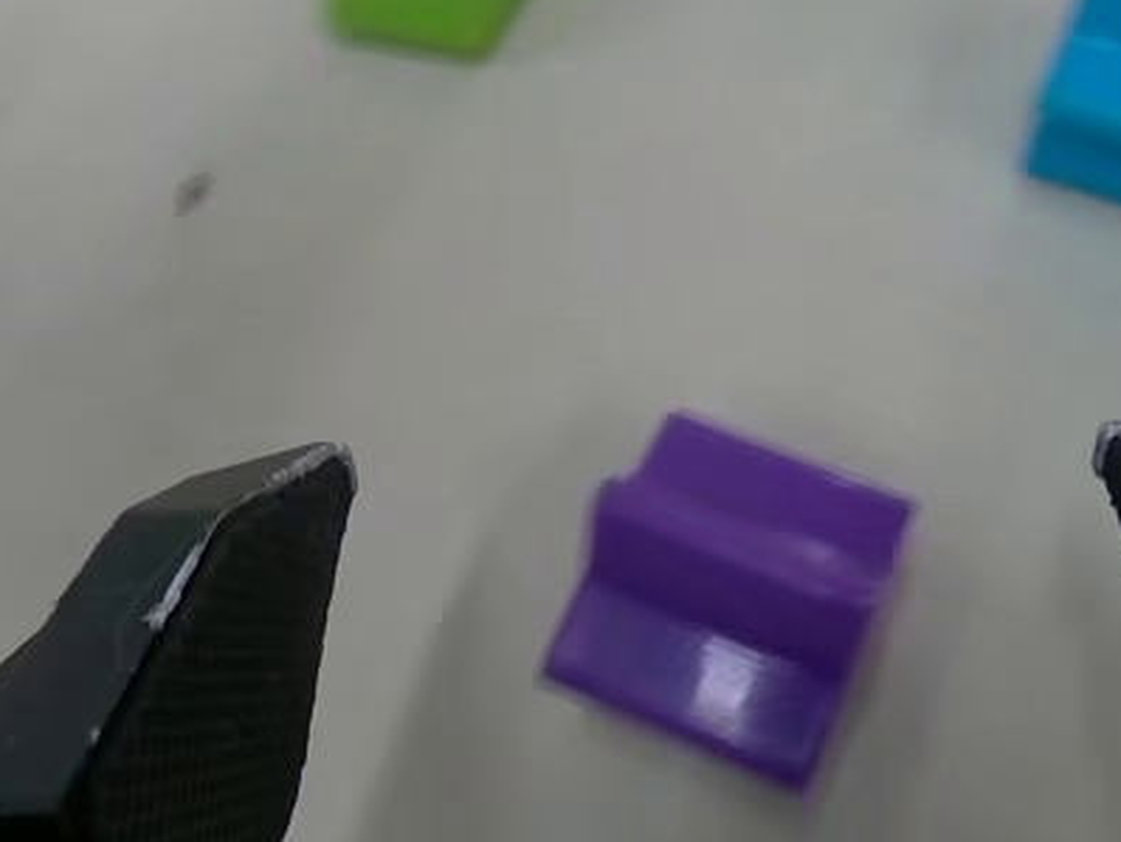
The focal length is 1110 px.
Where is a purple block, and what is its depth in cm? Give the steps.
Pixel: (744, 564)
Edges: (667, 726), (779, 453)
Span in the image = √((779 − 667)² + (726 − 453)²) = 295 px
Real span ≈ 3.1 cm
Distance = focal length × real span / span in the image = 1110 × 3.1 / 295 = 11.7 cm
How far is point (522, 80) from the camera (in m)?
0.179
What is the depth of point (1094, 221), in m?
0.151
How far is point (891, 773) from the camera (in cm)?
11.3
